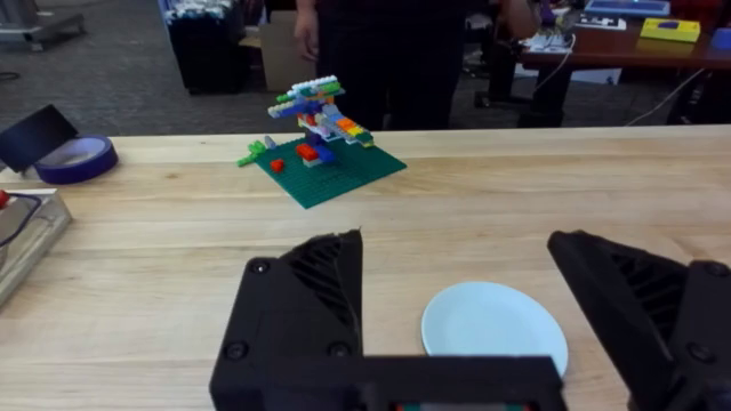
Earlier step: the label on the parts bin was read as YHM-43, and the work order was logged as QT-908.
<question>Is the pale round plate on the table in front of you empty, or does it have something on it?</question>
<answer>The visible part of the plate is empty.</answer>
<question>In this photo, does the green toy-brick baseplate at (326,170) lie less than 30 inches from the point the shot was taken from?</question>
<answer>yes</answer>
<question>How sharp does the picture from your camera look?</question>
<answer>Slightly soft and blurry</answer>
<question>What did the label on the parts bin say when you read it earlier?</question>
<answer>YHM-43</answer>
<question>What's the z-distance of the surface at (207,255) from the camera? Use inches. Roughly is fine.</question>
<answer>17 inches</answer>
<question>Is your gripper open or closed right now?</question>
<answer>Your gripper is open, with a wide gap between its fingers.</answer>
